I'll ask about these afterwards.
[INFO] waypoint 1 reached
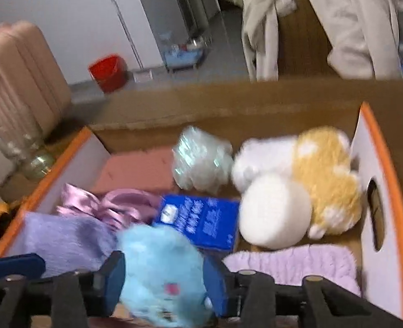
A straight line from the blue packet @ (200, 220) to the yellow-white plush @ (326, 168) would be 12 centimetres long.
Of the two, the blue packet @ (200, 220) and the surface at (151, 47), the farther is the surface at (151, 47).
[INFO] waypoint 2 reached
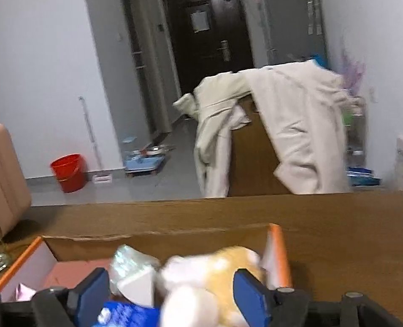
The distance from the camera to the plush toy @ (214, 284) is 30 centimetres.
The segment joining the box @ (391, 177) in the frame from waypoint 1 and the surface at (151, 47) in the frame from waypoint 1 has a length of 275 centimetres.
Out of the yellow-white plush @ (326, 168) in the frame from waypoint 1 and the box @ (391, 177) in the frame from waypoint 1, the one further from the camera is the yellow-white plush.
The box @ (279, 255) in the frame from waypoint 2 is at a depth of 30 centimetres.
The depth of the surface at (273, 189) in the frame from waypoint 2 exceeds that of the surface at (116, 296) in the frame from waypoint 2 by 73 centimetres.
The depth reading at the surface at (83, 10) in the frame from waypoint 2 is 237 centimetres.
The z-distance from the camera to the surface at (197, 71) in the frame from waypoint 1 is 266 centimetres.
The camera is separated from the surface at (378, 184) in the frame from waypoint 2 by 151 centimetres.
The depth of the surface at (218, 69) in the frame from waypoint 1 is 255 centimetres.
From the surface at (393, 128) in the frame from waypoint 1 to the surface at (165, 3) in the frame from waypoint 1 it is 300 centimetres.
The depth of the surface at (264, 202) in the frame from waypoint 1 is 24 centimetres.
